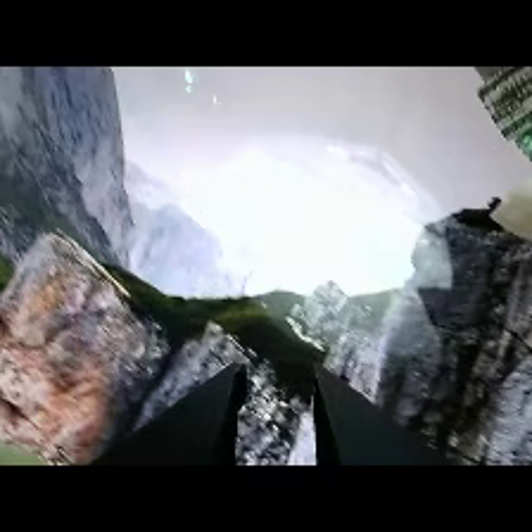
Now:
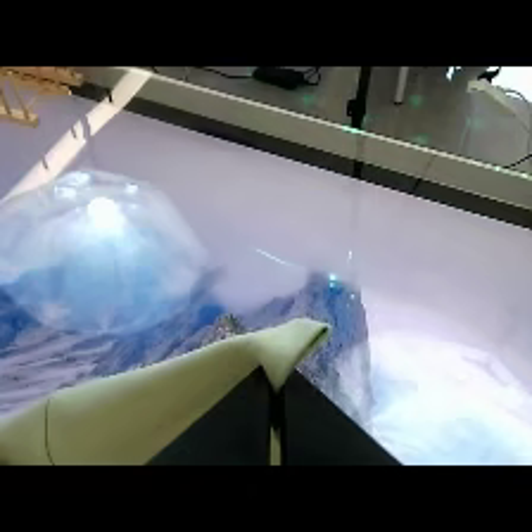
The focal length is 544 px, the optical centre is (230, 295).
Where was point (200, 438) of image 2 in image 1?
on the gripper
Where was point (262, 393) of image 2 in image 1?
on the gripper
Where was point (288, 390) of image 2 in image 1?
on the gripper
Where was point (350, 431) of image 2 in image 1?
on the gripper
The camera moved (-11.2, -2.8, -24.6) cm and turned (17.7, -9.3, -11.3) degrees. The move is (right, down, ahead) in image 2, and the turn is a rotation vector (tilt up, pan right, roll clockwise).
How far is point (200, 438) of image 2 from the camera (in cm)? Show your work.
Same point in image 1: it moves with the camera, so can't triangulate
Estimated depth ~ 11.4 cm
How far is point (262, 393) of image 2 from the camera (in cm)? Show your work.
Same point in image 1: it moves with the camera, so can't triangulate
Estimated depth ~ 14.1 cm
